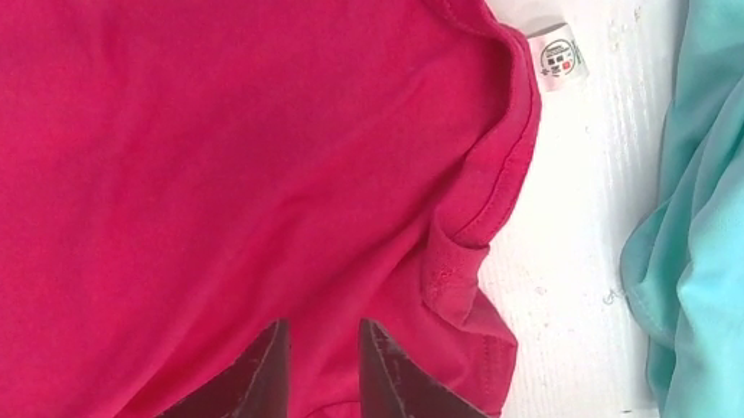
Q1. To head to the teal shirt seen at (705, 263), should the bright magenta cloth t-shirt seen at (160, 136) move down or up in the image?
A1. Down

Q2. Should the gripper translate right or left in the image frame to increase separation from the teal shirt seen at (705, 263)?
A2. Left

Q3. Which is it in the photo: is the bright magenta cloth t-shirt seen at (160, 136) to the left or to the right of the teal shirt seen at (705, 263)?
A3. Left

Q4. Does the gripper overshoot the bright magenta cloth t-shirt seen at (160, 136) with its fingertips when it advances 27 centimetres in its pointing direction?
A4. Yes

